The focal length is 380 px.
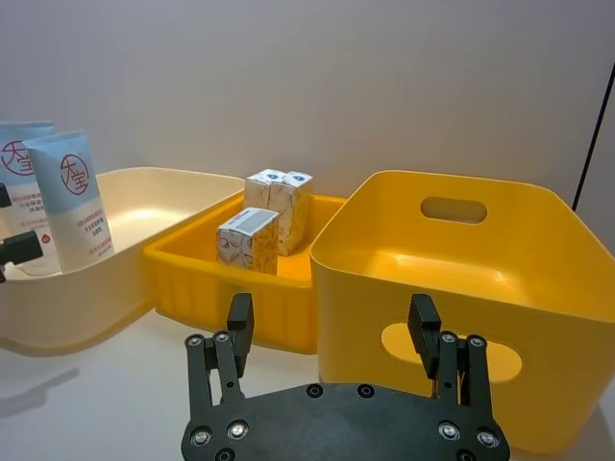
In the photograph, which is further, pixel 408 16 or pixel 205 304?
pixel 408 16

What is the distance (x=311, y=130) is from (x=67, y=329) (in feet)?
1.199

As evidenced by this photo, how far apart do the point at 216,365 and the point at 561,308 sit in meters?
0.319

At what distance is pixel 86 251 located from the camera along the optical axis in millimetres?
354

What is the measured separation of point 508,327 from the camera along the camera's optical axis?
209 mm

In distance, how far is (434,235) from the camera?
49.1 centimetres

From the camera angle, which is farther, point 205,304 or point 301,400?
point 205,304

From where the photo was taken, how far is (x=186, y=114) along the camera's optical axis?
22.98 inches

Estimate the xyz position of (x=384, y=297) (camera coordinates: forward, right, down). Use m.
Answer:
(0.226, 0.045, 0.040)

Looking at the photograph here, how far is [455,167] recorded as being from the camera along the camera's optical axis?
0.468 metres

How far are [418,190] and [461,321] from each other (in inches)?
11.50

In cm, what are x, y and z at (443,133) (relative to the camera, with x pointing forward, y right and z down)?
(45.9, 16.4, -11.9)

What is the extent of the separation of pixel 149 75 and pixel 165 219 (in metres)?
0.228

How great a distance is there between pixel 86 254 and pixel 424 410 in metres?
0.345

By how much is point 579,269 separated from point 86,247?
17.12 inches

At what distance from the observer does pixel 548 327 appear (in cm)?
20.1

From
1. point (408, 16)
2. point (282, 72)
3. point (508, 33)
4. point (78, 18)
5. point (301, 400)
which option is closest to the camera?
point (301, 400)

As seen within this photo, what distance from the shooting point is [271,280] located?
1.024ft

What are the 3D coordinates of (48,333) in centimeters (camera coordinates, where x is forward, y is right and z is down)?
(31.5, -21.9, 8.7)

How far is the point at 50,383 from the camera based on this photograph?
29.8 cm

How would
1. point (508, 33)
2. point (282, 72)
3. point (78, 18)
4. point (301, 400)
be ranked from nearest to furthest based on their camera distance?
point (301, 400), point (508, 33), point (282, 72), point (78, 18)

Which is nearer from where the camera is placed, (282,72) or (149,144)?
(282,72)

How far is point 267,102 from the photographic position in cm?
52.9
